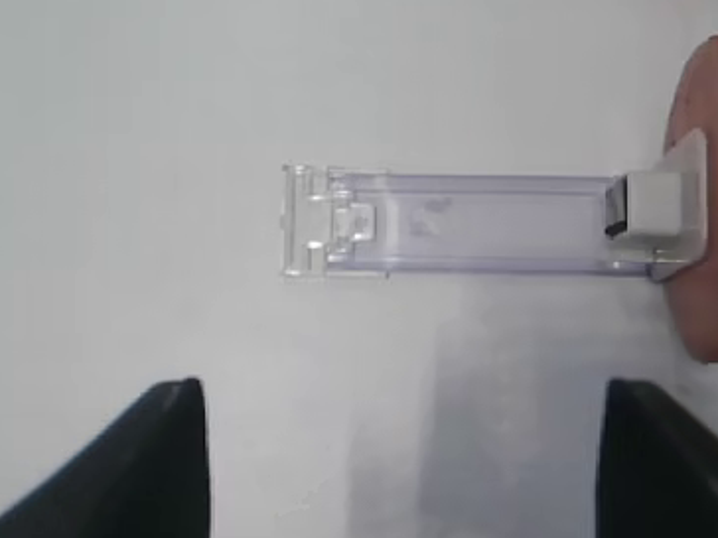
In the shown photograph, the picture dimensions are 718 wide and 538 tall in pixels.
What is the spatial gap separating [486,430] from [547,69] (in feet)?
0.41

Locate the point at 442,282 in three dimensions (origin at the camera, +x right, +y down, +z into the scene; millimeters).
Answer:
(28, 5, 326)

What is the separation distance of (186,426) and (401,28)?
0.25 meters

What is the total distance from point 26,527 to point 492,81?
0.27 m

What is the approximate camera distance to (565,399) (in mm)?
319

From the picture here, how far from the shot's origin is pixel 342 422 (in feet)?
1.06

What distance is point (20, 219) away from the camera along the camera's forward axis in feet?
1.11

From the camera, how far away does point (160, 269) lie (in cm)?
33.2

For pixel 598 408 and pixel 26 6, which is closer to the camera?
pixel 598 408

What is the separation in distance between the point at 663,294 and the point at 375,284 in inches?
3.78

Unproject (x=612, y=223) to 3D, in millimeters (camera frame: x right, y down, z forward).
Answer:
(78, -14, 295)

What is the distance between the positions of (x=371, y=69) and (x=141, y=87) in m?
0.08

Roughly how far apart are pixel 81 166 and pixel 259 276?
7.4 centimetres

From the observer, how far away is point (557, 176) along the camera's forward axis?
32.6 centimetres

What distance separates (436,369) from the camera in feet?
1.06

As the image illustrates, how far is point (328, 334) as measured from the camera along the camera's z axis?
327mm

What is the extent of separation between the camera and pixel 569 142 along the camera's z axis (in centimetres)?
32.9

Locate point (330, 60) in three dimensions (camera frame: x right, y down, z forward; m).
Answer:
(-0.010, -0.074, 0.337)

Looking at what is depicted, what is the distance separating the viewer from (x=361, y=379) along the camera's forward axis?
324 mm
